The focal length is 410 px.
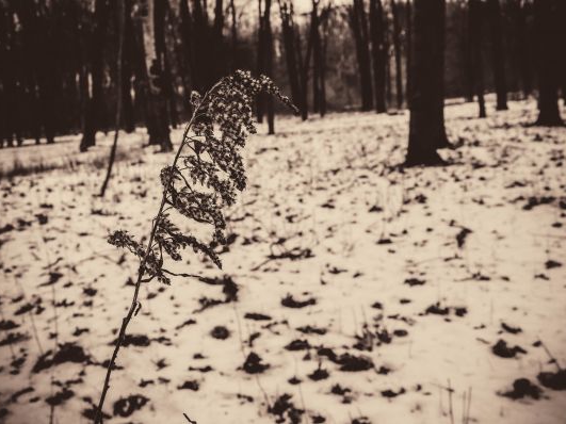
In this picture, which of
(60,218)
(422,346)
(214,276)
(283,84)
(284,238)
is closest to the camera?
(422,346)

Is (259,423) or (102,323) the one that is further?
(102,323)

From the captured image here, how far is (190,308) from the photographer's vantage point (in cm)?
364

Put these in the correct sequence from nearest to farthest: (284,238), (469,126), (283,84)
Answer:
(284,238) < (469,126) < (283,84)

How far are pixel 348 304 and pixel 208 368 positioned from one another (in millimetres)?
1253

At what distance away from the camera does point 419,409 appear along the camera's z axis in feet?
7.40

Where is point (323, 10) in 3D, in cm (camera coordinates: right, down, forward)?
(263, -1308, 2677)

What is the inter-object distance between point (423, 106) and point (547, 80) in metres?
5.51

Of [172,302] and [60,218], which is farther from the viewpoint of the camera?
[60,218]

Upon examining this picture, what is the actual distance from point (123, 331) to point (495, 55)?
19.2 meters

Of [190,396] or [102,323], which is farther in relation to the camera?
[102,323]

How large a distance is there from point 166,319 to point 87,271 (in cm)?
150

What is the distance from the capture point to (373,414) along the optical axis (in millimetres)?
2259

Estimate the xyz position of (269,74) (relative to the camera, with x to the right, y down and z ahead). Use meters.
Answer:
(-0.49, -4.98, 14.99)

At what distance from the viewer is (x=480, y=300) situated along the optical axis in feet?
10.6

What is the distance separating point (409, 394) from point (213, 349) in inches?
55.3

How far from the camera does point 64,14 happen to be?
30364mm

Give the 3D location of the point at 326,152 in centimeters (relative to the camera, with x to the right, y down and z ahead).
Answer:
(108, -146, 1022)

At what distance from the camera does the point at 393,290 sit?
3587 mm

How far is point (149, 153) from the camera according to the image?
38.0ft

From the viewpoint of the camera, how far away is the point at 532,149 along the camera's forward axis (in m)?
8.05

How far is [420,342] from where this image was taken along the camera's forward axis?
2841 mm

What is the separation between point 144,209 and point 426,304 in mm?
4595
